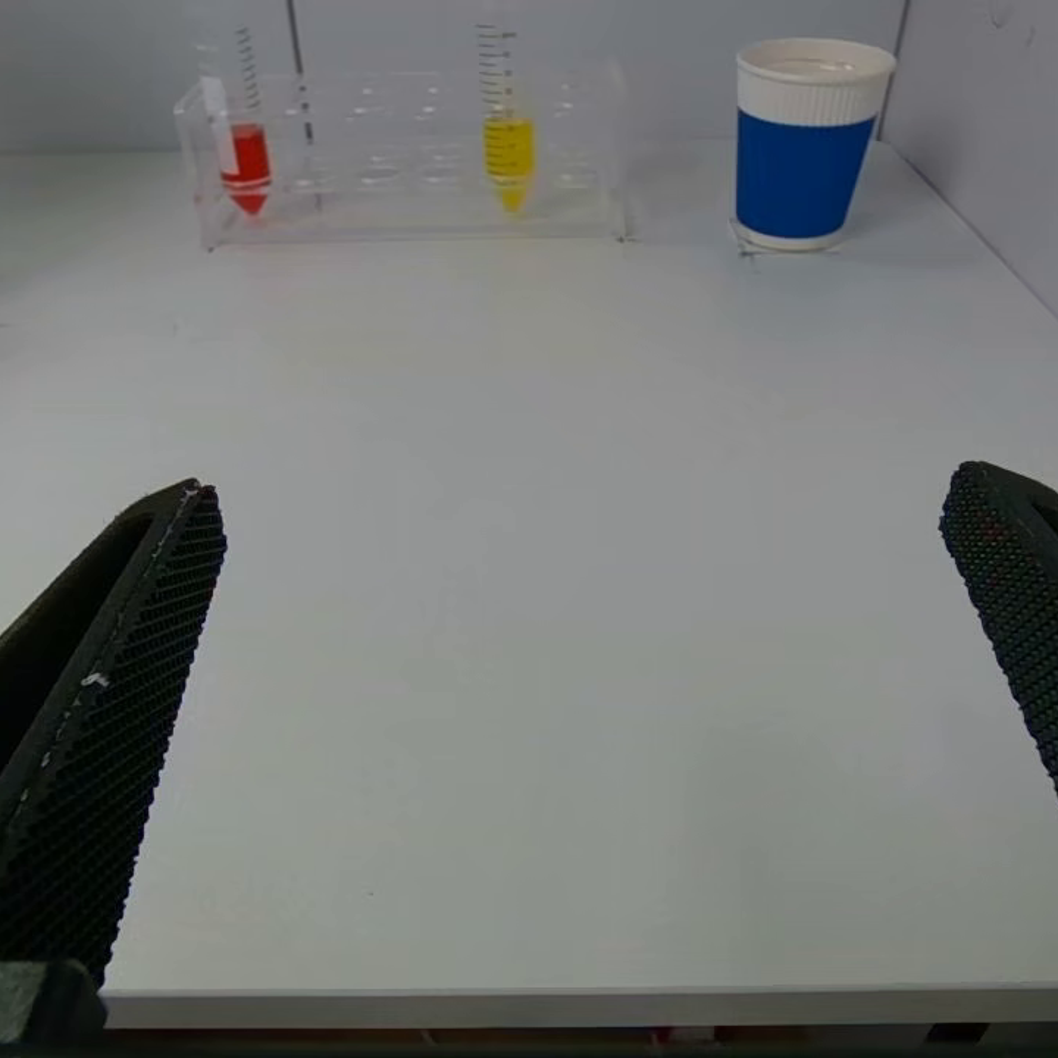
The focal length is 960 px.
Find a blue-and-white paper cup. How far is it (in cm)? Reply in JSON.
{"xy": [813, 83], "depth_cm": 44.9}
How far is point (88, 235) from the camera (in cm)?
55.4
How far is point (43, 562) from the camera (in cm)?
33.0
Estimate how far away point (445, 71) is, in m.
0.639
